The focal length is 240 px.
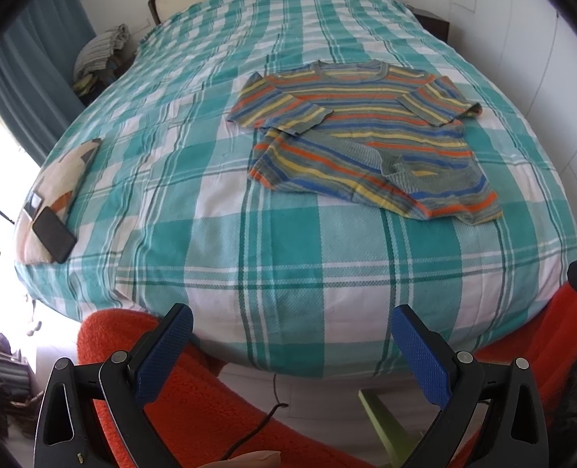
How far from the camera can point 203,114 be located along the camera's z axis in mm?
448

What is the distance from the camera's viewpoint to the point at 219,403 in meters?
0.188

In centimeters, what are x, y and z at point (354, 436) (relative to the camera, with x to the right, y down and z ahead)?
(20.4, 62.9, 52.2)

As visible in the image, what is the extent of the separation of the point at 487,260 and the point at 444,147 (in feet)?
0.617

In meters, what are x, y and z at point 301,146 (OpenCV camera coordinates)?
(0.019, -0.133, 0.343)

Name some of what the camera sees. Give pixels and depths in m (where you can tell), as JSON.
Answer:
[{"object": "black phone", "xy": [54, 235]}, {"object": "bed", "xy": [278, 260], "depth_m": 0.275}, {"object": "small striped sweater", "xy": [363, 137], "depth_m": 0.334}, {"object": "cushion", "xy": [58, 183]}]

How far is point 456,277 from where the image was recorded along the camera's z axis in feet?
0.771

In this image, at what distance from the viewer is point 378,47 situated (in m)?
0.492

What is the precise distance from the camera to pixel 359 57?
46.4cm

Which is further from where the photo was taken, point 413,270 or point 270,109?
point 270,109

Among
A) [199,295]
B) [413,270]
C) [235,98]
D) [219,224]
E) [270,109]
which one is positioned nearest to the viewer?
[413,270]

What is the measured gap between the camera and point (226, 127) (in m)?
0.410

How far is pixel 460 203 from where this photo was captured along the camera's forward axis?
0.813 feet

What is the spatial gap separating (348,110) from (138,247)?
41.6 cm

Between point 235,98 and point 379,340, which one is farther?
point 235,98

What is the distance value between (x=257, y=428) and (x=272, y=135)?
390 millimetres

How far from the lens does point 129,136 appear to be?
48.3 centimetres

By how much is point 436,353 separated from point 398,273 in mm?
195
